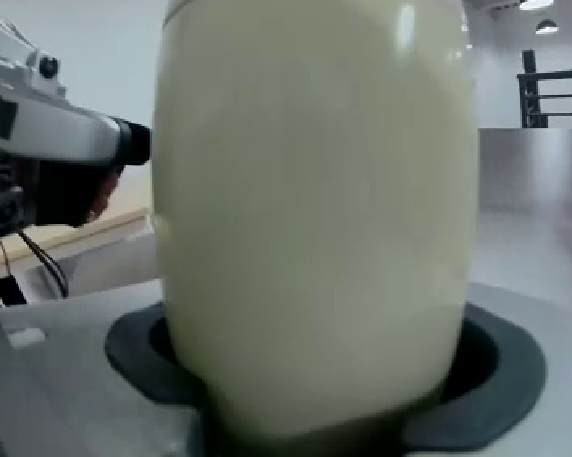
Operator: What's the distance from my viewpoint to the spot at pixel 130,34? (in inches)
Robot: 41.3 inches
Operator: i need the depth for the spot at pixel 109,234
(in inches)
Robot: 23.4 inches
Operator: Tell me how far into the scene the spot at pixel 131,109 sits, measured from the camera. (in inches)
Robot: 48.5 inches
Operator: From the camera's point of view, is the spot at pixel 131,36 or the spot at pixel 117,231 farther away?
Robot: The spot at pixel 131,36
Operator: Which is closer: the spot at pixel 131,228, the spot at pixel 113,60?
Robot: The spot at pixel 131,228
